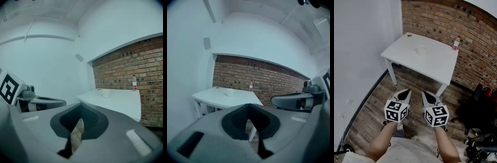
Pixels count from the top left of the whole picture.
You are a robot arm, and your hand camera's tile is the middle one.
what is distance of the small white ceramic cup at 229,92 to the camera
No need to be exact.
~55 cm.
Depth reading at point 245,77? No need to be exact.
~99 cm.
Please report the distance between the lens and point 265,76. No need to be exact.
~105 cm.
